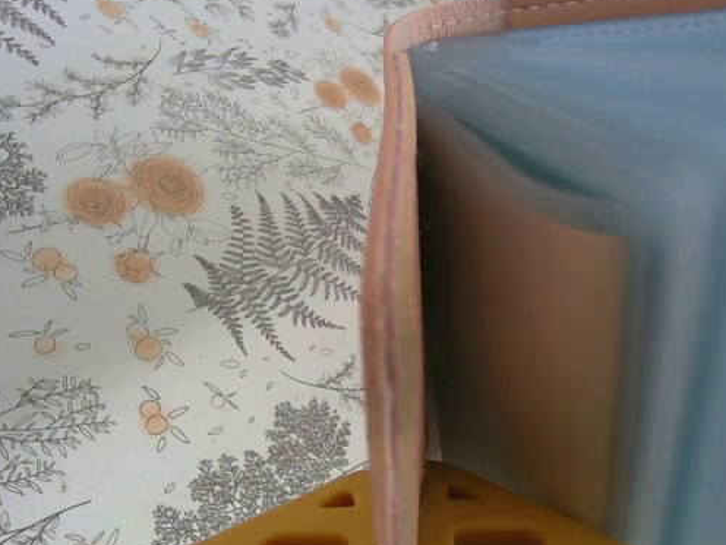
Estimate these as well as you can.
Q: Where along the depth axis is the spot at (135, 148), counting from the camera?
A: 32.8 cm.
Q: how about the spot at (502, 154), is it farther than 3.9 cm from the camera
(Y/N)
A: Y.
Q: Which of the spot at (40, 147) or the spot at (293, 510) is the shorter distance from the camera?
A: The spot at (293, 510).
Q: How far back from the lens is the spot at (346, 405)?
A: 32.5 cm.
Q: what's the real distance the spot at (135, 148) to the spot at (293, 510)
A: 29.6 cm.
Q: How far is the spot at (63, 336) from me, looking through this camera?
A: 26.0 cm.
Q: Along the viewing direction, how far away is the spot at (97, 406)?
A: 25.4 cm.
